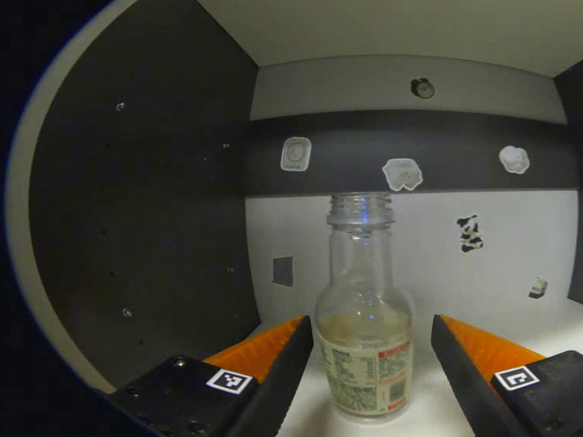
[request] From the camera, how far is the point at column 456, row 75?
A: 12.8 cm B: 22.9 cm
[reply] B
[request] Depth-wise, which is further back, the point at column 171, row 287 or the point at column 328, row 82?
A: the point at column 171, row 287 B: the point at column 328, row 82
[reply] B
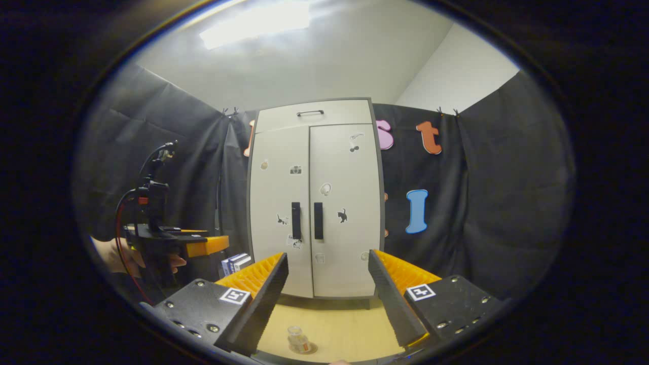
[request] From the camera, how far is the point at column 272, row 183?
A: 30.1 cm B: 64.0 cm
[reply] B
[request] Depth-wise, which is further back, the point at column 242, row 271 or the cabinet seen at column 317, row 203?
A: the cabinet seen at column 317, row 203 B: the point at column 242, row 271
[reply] A
